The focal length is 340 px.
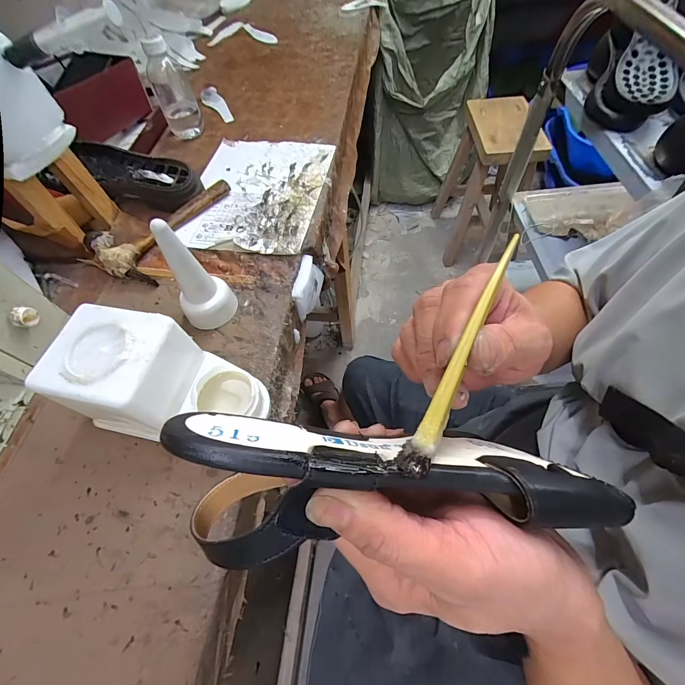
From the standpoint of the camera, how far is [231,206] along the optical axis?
1.937ft

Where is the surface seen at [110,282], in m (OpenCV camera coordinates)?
(-0.359, -0.094, 0.526)

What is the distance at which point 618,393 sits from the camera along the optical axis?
244 millimetres

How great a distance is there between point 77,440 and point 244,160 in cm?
54.6

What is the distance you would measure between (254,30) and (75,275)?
0.961 meters

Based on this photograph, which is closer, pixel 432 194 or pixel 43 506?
pixel 43 506

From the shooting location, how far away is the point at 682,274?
226mm

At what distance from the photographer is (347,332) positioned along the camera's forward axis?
3.740ft

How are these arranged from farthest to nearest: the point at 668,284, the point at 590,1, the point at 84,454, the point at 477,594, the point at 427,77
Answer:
the point at 427,77
the point at 590,1
the point at 84,454
the point at 668,284
the point at 477,594

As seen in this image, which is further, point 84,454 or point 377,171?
point 377,171

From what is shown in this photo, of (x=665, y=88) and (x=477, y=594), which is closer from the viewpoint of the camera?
(x=477, y=594)

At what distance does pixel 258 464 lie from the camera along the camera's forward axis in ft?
0.387

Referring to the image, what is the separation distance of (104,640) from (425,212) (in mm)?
1556

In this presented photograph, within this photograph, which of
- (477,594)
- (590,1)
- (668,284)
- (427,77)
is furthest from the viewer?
(427,77)

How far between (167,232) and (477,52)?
4.285ft

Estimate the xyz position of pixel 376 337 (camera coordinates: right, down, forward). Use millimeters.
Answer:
(123, -18, 1241)

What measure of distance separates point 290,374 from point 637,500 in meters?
0.400

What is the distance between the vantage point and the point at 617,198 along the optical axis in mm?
842

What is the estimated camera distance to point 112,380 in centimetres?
30.8

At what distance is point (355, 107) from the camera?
0.832 meters

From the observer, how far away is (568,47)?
23.46 inches

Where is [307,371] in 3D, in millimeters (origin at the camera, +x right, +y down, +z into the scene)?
(-120, 97, 1150)

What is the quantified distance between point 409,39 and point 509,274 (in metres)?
0.936
